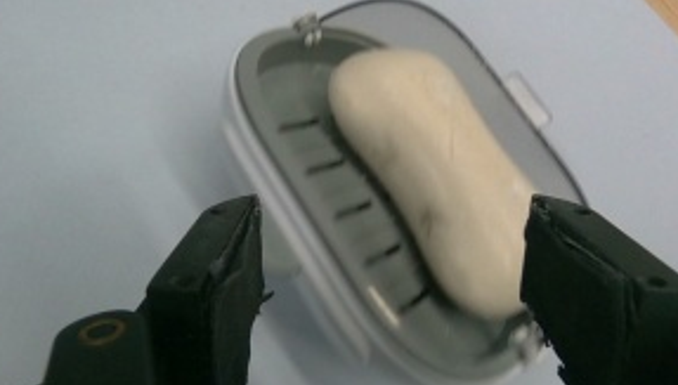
Estimate, in the real 3D scene, the distance from the spot at pixel (218, 244) to the spot at pixel (88, 341). Answer in cm. Answer: 2.4cm.
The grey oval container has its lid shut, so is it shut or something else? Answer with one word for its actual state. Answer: Open
Now find how far the cream oblong soap bar near (431, 175) is from the oval grey plastic soap dish near (372, 277). Answer in cm. Answer: 3.7cm.
What distance separates the cream oblong soap bar near (431, 175) from the camera? Answer in cm. Answer: 16.0cm.
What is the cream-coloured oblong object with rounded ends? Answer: A bar of soap
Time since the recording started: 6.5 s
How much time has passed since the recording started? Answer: 6.5 seconds
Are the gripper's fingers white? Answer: No, the gripper's fingers are black.
